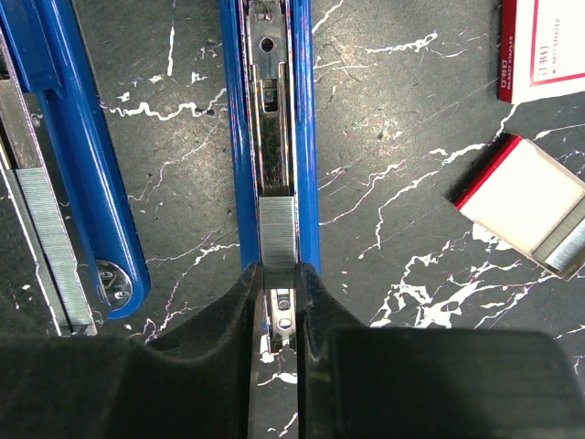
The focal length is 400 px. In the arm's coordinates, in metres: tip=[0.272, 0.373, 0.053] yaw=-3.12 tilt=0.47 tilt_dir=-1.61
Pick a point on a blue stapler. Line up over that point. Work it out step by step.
Blue stapler: at (13, 38)
Going straight down, the gripper lands at: (279, 268)
Gap right in the image ≈ -0.078 m
Gap up in the image ≈ 0.080 m
Image right, in the arm's axes = (cos(yaw), sin(yaw)) = (cos(-3.12), sin(-3.12)) = (-1.000, -0.022)
Image up, in the arm's axes = (-sin(yaw), cos(yaw)) = (0.022, -1.000)
Move = gap right × image right + gap up × image up = -0.078 × (-1.000, -0.022) + 0.080 × (0.022, -1.000) = (0.080, -0.078) m
New position = tip + move = (0.272, 0.373) + (0.080, -0.078) = (0.352, 0.295) m
Length of the move = √(0.080² + (-0.078)²) = 0.112 m
Lined up already (within 0.02 m)? 0.112 ≥ 0.02, so no
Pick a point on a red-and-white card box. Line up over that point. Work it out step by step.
Red-and-white card box: at (559, 32)
Going straight down, the gripper lands at: (279, 268)
Gap right in the image ≈ 0.103 m
Gap up in the image ≈ 0.082 m
Image right, in the arm's axes = (cos(yaw), sin(yaw)) = (cos(-3.12), sin(-3.12)) = (-1.000, -0.022)
Image up, in the arm's axes = (-sin(yaw), cos(yaw)) = (0.022, -1.000)
Move = gap right × image right + gap up × image up = 0.103 × (-1.000, -0.022) + 0.082 × (0.022, -1.000) = (-0.101, -0.084) m
New position = tip + move = (0.272, 0.373) + (-0.101, -0.084) = (0.171, 0.289) m
Length of the move = √((-0.101)² + (-0.084)²) = 0.131 m
Lined up already (within 0.02 m)? 0.131 ≥ 0.02, so no
